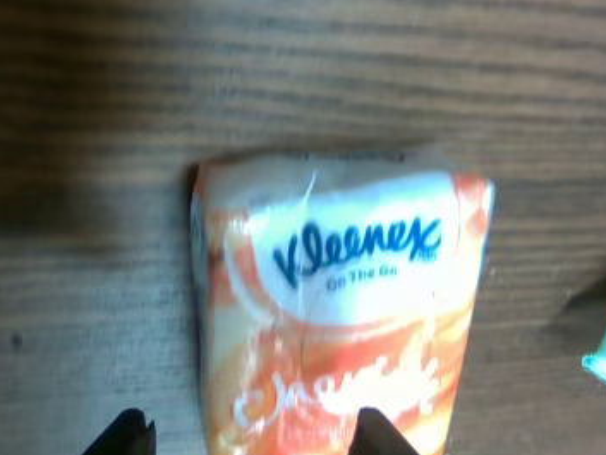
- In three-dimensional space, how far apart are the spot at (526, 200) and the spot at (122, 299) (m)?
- 0.096m
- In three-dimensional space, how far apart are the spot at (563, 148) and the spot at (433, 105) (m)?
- 0.036m
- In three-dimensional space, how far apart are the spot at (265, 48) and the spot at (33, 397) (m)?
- 0.091m
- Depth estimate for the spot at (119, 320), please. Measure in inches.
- 4.6in
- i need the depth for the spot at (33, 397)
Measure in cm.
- 11.9cm
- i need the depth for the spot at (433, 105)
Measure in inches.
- 4.7in
